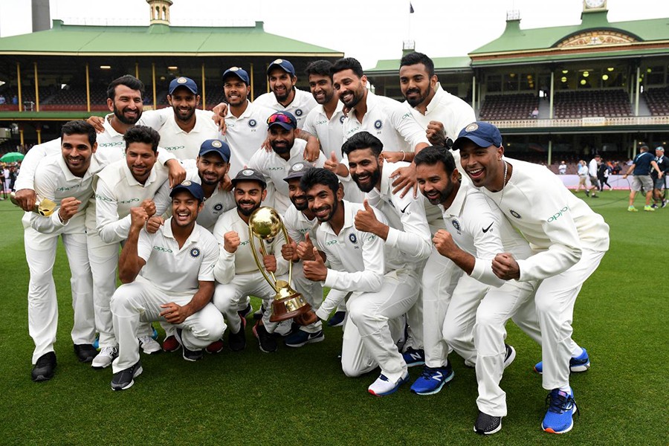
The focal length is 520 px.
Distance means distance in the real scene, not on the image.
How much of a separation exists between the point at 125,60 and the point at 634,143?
1366 inches

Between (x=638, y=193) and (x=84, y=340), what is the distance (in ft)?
89.0

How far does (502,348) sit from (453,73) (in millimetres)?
37012

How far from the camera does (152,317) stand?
485 cm

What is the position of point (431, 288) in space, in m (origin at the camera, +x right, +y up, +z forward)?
(0.84, -0.57, 4.50)

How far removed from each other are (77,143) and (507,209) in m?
3.79

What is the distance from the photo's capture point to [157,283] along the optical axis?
4.93 m

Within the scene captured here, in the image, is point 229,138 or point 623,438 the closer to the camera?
point 623,438

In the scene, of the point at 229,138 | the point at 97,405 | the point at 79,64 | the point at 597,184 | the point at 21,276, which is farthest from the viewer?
the point at 79,64

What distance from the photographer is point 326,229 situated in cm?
482

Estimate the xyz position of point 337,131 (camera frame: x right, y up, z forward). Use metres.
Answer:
(0.03, 1.04, 5.95)

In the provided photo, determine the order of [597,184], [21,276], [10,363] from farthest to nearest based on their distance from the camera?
[597,184]
[21,276]
[10,363]

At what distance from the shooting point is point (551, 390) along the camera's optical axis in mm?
3791

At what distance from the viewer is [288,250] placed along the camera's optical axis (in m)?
4.99

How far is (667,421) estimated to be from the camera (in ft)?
12.0

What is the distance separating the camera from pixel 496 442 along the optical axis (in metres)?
3.45

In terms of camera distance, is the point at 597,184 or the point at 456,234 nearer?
the point at 456,234

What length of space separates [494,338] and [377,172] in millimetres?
1806

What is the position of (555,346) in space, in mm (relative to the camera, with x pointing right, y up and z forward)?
(1581, -880, 3719)

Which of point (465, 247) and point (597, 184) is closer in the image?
point (465, 247)

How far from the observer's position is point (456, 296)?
169 inches

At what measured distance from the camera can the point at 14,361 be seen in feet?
16.4

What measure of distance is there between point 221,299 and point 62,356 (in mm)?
1717
